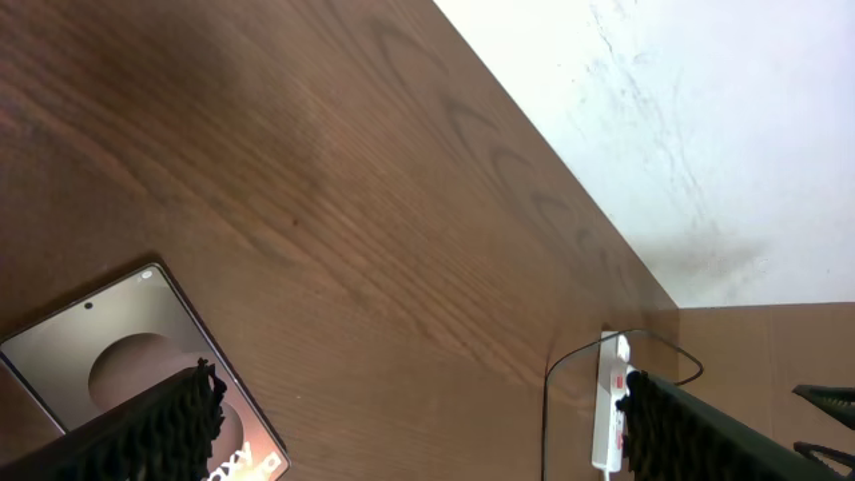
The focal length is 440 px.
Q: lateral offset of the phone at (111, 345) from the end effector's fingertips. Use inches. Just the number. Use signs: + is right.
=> -6.7
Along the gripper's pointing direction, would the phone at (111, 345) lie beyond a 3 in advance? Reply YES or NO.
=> YES
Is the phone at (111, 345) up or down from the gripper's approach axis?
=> down
